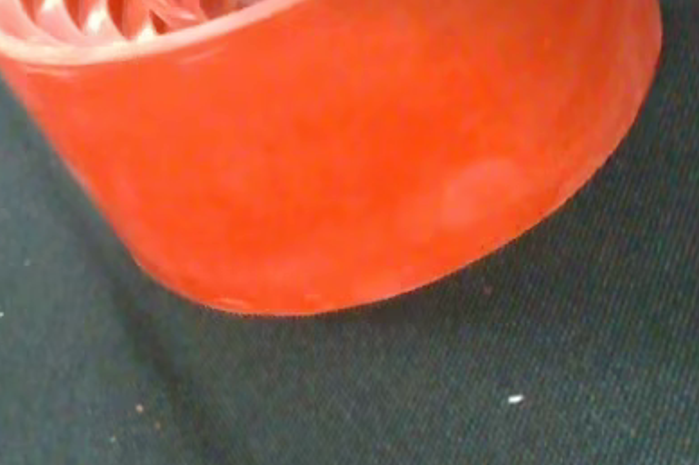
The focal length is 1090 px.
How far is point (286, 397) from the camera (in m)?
0.152
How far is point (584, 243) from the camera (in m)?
0.146
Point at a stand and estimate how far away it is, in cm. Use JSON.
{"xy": [345, 119], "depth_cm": 13.1}
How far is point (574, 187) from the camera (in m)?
0.151
